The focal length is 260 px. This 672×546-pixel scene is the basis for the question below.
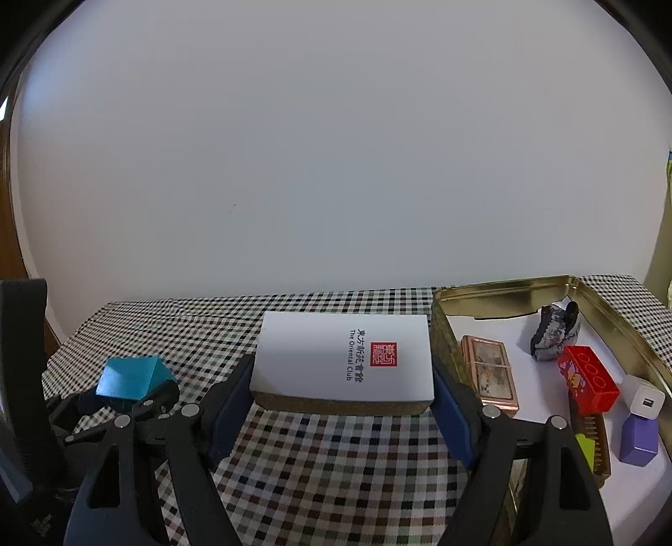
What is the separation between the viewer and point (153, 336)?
281mm

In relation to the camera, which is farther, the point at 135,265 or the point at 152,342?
the point at 135,265

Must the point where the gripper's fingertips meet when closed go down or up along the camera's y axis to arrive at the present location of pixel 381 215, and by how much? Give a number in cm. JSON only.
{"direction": "up", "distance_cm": 11.5}

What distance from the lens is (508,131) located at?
20.6cm

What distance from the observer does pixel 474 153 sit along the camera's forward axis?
0.229m

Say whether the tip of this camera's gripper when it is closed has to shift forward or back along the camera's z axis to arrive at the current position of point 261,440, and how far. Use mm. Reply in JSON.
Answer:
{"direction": "forward", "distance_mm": 25}

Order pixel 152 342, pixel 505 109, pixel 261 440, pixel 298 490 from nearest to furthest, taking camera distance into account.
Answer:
pixel 298 490 < pixel 261 440 < pixel 505 109 < pixel 152 342

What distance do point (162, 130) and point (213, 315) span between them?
0.271 m

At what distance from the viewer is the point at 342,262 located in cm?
31.6

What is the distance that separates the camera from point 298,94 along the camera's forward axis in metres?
0.222

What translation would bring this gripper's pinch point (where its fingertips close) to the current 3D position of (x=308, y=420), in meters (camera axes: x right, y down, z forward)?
(-0.020, 0.061, 0.039)

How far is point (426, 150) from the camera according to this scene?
238mm

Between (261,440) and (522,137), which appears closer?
(261,440)

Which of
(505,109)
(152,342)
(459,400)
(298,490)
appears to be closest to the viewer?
(459,400)

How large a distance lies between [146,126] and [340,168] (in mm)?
296

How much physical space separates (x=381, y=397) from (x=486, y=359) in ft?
0.388

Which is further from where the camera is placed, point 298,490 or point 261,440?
point 261,440

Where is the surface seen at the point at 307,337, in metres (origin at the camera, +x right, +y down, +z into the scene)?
(-0.011, 0.021, 0.103)

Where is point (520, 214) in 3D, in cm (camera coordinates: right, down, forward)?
(22.9, -8.8, 25.2)

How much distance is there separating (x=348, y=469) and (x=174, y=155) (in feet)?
1.277

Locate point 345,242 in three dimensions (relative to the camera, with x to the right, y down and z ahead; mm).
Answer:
(12, -51, 304)

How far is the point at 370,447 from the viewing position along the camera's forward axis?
0.142 metres

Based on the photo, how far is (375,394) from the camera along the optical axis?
3.50 inches

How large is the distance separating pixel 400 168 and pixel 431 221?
0.070 metres

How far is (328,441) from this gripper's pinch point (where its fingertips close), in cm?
7.1

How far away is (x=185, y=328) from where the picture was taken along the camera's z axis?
0.294m

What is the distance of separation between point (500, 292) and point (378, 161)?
0.187 meters
